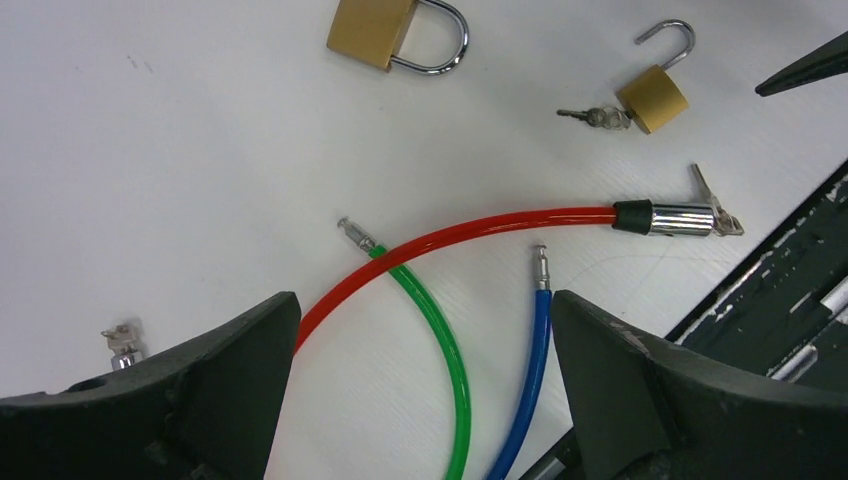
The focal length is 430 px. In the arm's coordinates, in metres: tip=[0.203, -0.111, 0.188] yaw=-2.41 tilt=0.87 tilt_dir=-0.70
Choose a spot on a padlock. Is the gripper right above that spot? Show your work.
Padlock: pixel (372, 22)
Where the gripper would land: (466, 259)
Error right in the picture ≈ -0.065 m
Error up in the picture ≈ 0.172 m
Picture right, in the arm's axes = (cos(yaw), sin(yaw)) = (cos(-2.41), sin(-2.41)) = (-0.744, -0.668)
Picture up, in the arm's axes = (-sin(yaw), cos(yaw)) = (0.668, -0.744)
Move = error right × picture right + error up × picture up = -0.065 × (-0.744, -0.668) + 0.172 × (0.668, -0.744) = (0.163, -0.085) m
Goal = tip + move = (0.203, -0.111) + (0.163, -0.085) = (0.366, -0.196) m
Distance to move = √(0.163² + (-0.085)²) = 0.184 m
Lined up (within 0.02 m)? 0.184 ≥ 0.02, so no
